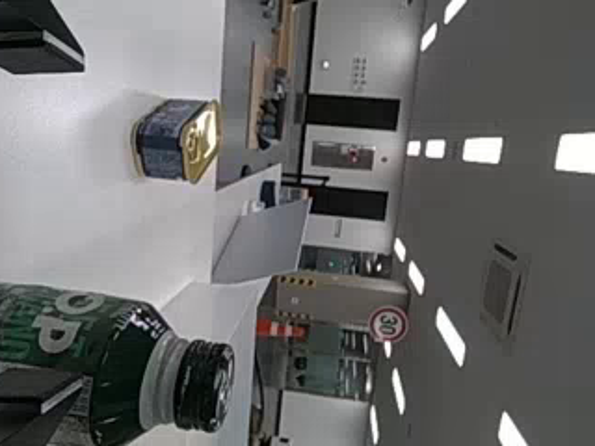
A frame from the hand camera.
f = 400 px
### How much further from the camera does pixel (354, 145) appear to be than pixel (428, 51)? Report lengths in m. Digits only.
1.56

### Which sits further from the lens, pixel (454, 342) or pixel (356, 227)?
pixel (356, 227)

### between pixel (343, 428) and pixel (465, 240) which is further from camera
pixel (343, 428)

